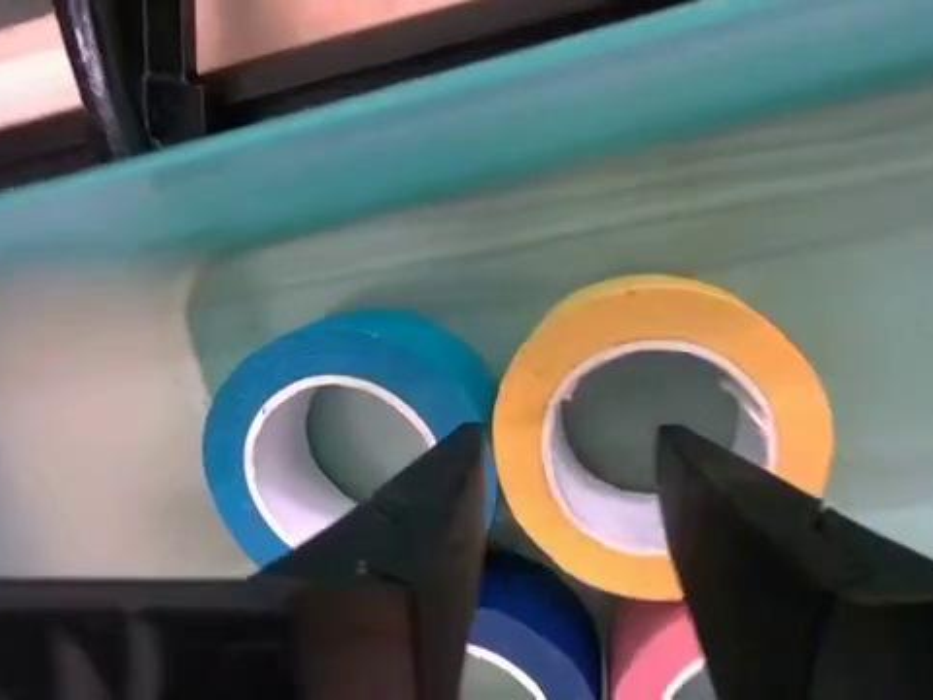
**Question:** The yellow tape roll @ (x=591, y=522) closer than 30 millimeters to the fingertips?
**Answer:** Yes.

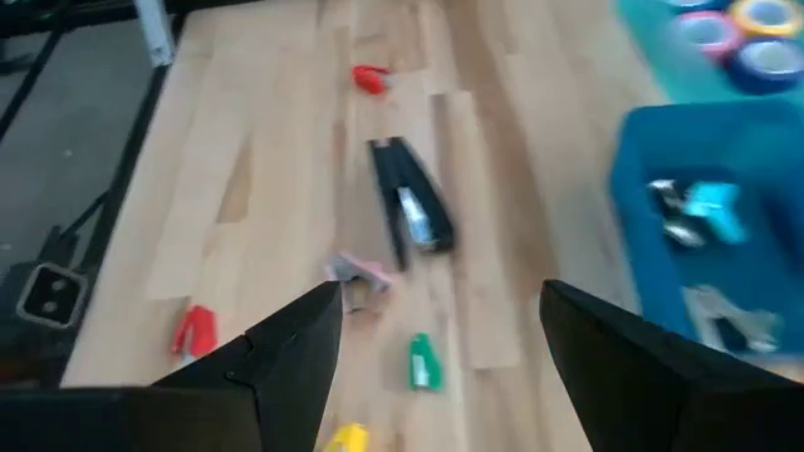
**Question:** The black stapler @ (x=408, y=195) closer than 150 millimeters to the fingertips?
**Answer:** No.

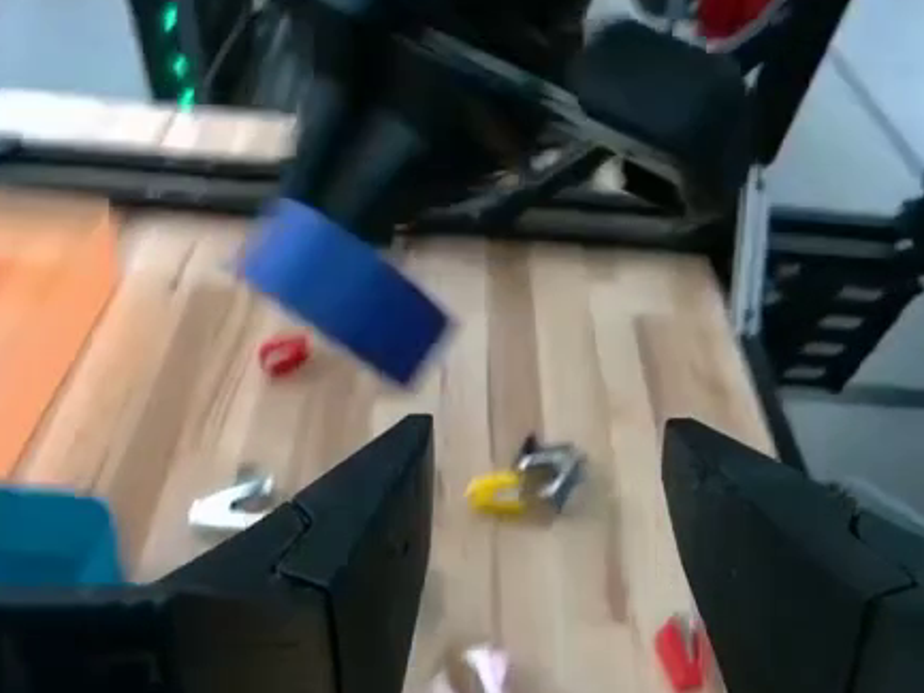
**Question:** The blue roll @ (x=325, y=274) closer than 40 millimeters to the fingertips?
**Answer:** No.

